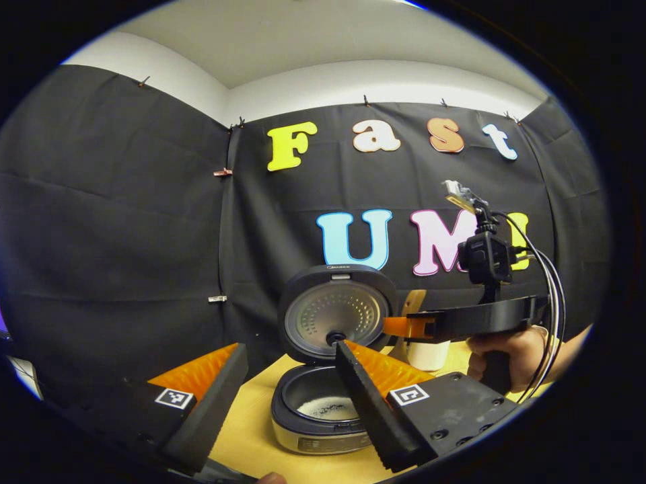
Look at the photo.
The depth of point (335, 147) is 0.990 m.
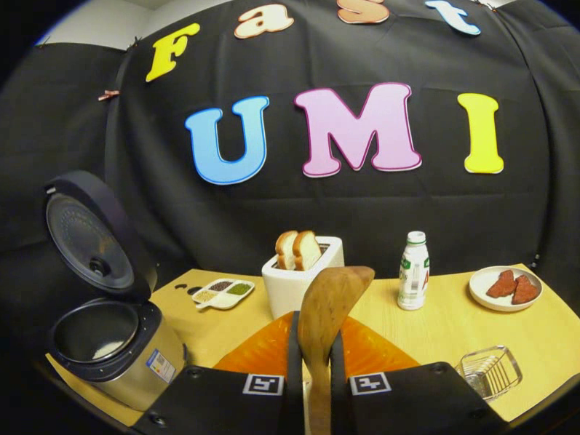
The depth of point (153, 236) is 0.816 m.
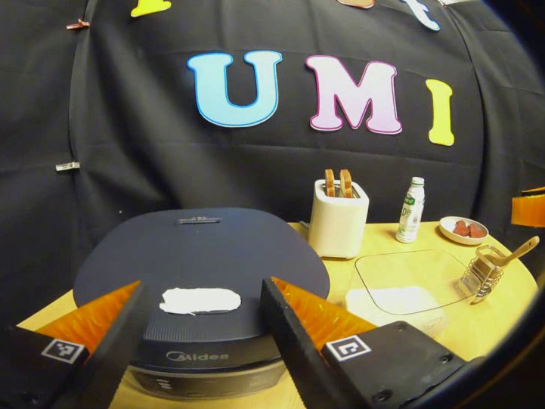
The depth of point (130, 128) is 0.704 m.
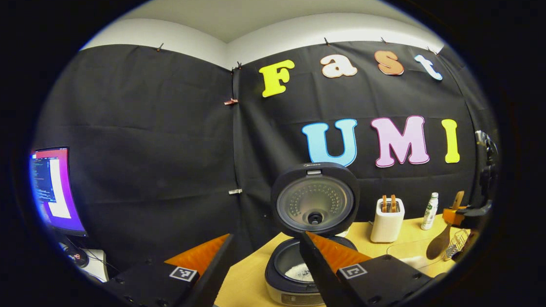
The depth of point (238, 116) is 1.147 m.
